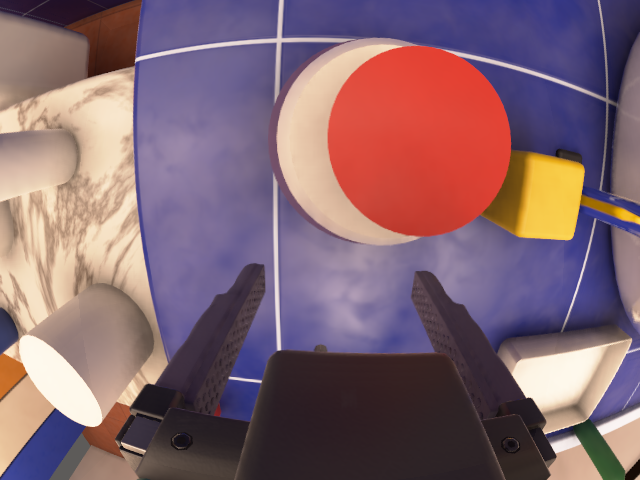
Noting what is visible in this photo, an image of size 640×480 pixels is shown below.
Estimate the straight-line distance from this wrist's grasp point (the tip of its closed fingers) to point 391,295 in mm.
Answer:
80

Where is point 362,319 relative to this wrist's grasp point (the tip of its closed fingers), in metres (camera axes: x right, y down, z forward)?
(0.023, 0.040, 0.072)

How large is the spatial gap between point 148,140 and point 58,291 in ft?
0.887

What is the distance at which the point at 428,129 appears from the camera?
0.215 ft

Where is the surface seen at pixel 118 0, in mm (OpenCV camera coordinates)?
(-830, -987, 815)

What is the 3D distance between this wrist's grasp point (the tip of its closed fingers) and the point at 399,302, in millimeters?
87

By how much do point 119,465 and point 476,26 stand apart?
315.7cm

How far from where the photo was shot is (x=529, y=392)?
0.856 feet

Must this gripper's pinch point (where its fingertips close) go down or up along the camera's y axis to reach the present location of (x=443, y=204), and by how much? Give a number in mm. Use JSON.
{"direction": "up", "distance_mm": 31}

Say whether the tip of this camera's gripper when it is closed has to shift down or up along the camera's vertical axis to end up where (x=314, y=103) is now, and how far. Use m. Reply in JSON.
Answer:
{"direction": "up", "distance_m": 0.073}

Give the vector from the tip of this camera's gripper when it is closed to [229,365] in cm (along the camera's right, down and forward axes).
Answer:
(-4.4, 2.3, -6.3)

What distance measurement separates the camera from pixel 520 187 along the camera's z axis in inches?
5.82

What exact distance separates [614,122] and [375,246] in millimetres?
252

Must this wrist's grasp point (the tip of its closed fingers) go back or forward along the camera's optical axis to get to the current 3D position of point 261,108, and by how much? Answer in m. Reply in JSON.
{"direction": "forward", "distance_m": 0.026}

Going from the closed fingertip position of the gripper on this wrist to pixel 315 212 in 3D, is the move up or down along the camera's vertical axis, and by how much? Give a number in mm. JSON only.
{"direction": "up", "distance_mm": 34}

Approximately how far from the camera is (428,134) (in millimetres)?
66

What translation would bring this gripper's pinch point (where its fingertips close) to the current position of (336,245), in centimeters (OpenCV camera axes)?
(0.1, -1.9, 5.4)

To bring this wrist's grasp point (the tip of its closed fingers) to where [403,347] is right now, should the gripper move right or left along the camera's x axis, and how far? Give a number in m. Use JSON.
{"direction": "right", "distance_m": 0.060}

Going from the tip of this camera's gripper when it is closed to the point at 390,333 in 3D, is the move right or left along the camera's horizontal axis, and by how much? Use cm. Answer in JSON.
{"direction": "right", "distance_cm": 4.7}

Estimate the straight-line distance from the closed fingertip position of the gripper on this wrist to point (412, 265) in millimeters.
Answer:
81
